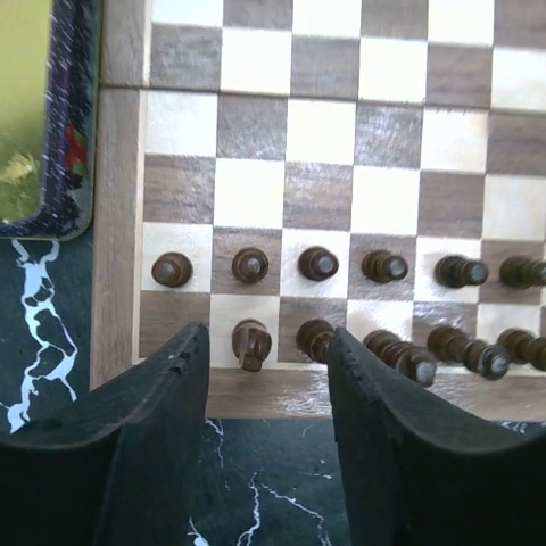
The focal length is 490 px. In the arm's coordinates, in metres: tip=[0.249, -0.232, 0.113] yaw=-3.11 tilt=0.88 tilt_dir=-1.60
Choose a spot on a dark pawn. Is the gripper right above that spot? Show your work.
Dark pawn: at (458, 272)
Going straight down, the gripper lands at: (257, 317)
Gap right in the picture ~ 0.085 m
Gap up in the picture ~ 0.019 m
Picture right, in the arm's axes = (cos(yaw), sin(yaw)) = (cos(-3.11), sin(-3.11)) = (-1.000, -0.032)
Picture up, in the arm's axes = (-sin(yaw), cos(yaw)) = (0.032, -1.000)
Move = gap right * picture right + gap up * picture up = 0.085 * (-1.000, -0.032) + 0.019 * (0.032, -1.000) = (-0.084, -0.022) m
Target = tip + move = (0.249, -0.232) + (-0.084, -0.022) = (0.165, -0.254) m
Length of the move = sqrt((-0.084)**2 + (-0.022)**2) = 0.087 m
Lined up (within 0.02 m)? 0.087 >= 0.02, so no
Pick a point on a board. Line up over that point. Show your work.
Board: at (489, 131)
Going straight down, the gripper lands at: (257, 317)
Gap right in the picture ~ 0.106 m
Gap up in the picture ~ 0.084 m
Picture right, in the arm's axes = (cos(yaw), sin(yaw)) = (cos(-3.11), sin(-3.11)) = (-1.000, -0.032)
Picture up, in the arm's axes = (-sin(yaw), cos(yaw)) = (0.032, -1.000)
Move = gap right * picture right + gap up * picture up = 0.106 * (-1.000, -0.032) + 0.084 * (0.032, -1.000) = (-0.103, -0.087) m
Target = tip + move = (0.249, -0.232) + (-0.103, -0.087) = (0.146, -0.319) m
Length of the move = sqrt((-0.103)**2 + (-0.087)**2) = 0.135 m
Lined up before the move (within 0.02 m)? 0.135 >= 0.02, so no
